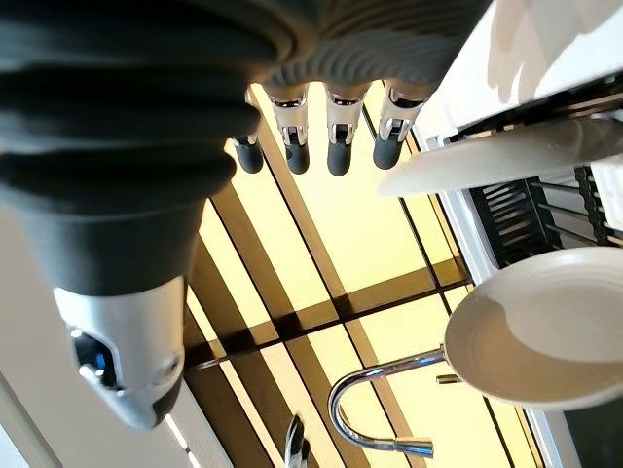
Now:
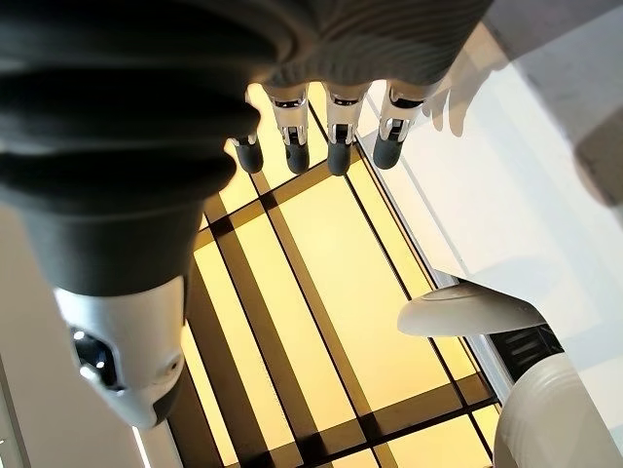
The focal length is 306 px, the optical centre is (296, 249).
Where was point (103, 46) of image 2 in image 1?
on the gripper
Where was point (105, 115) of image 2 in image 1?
on the gripper
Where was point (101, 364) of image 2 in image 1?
on the gripper
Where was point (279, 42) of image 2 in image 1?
on the gripper
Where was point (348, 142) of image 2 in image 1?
on the gripper
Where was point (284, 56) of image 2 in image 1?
on the gripper
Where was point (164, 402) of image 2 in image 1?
on the gripper
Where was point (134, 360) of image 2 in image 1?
on the gripper
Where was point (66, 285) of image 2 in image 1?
on the gripper
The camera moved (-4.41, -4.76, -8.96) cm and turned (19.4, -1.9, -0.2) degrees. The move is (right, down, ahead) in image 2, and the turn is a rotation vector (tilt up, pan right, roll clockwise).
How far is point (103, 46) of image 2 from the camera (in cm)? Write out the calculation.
Match in image 1: it moves with the camera, so can't triangulate
Depth ≈ 4.4 cm
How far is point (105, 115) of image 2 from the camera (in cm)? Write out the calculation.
Match in image 1: it moves with the camera, so can't triangulate
Depth ≈ 4.3 cm
